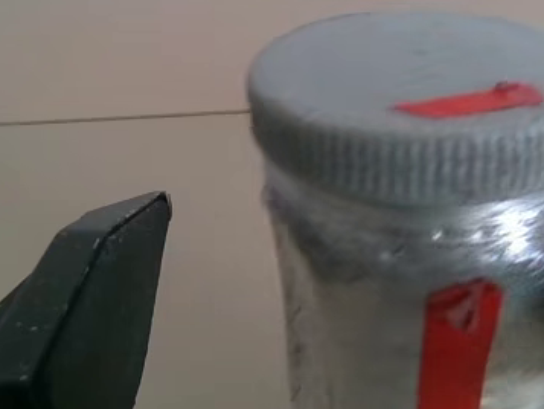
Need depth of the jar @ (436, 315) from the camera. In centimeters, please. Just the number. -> 7.0
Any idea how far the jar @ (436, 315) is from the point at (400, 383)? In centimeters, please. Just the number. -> 1.2
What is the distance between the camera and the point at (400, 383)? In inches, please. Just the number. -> 3.0
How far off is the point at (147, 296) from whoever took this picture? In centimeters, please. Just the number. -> 9.0
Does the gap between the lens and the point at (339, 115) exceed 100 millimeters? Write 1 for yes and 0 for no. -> 0
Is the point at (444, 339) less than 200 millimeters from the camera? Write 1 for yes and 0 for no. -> 1
